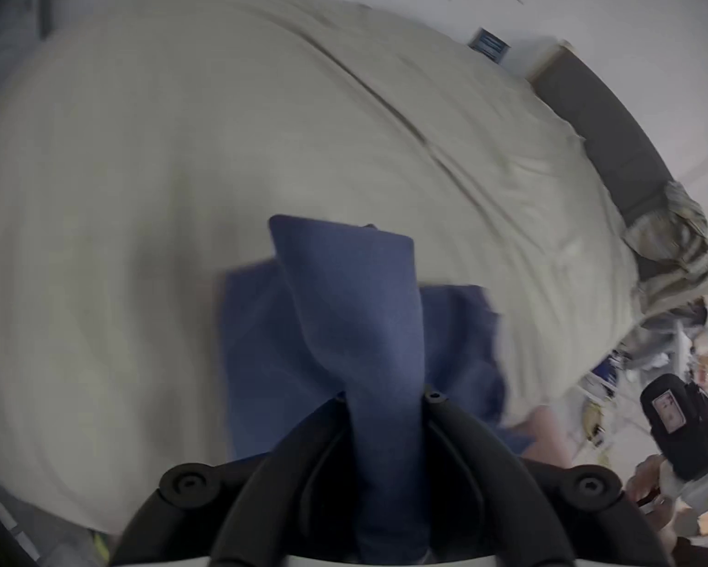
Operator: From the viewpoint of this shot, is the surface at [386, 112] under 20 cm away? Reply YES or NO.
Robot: NO
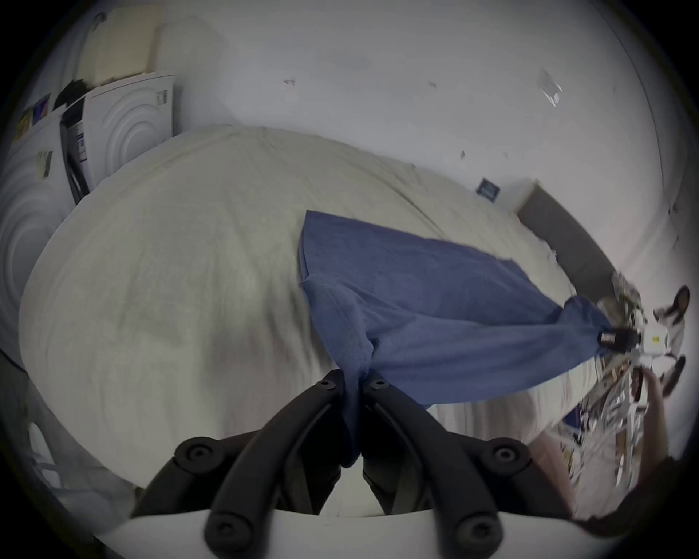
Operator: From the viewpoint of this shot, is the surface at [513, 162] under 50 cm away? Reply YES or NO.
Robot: NO
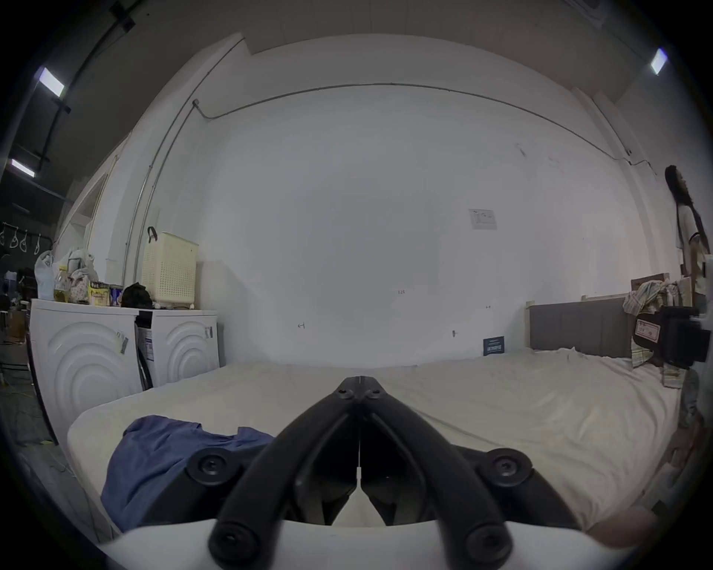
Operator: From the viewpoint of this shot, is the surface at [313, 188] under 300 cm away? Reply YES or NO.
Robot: YES
